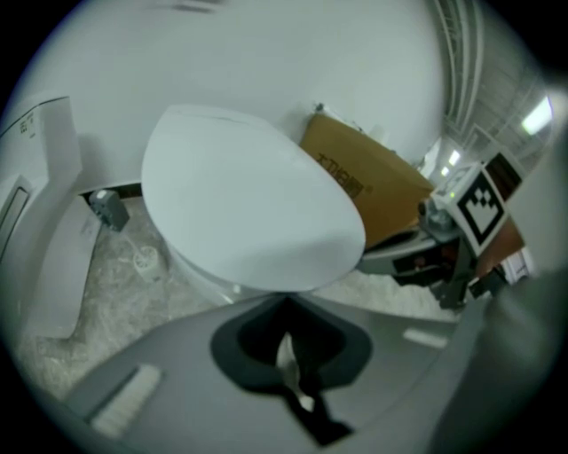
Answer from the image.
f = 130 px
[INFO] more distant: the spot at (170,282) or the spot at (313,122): the spot at (313,122)
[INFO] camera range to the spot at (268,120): 617 millimetres
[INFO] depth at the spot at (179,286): 422 millimetres
